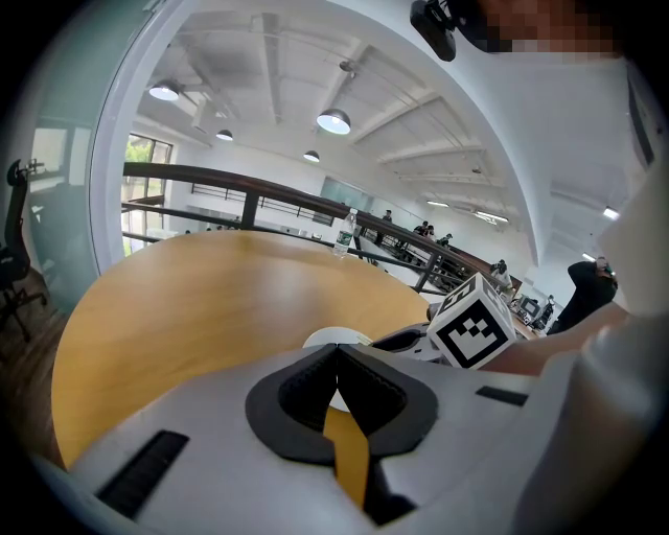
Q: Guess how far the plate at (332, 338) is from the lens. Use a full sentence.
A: Seen from the camera, the plate at (332, 338) lies at a depth of 0.264 m.
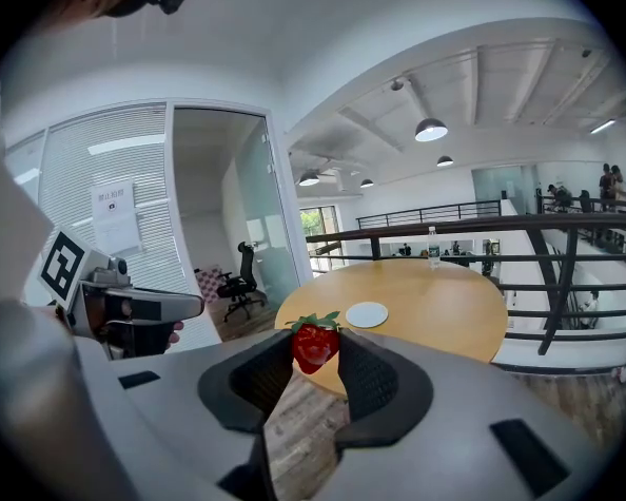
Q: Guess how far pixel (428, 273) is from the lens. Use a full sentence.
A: Seen from the camera, pixel (428, 273) lies at a depth of 0.714 m.
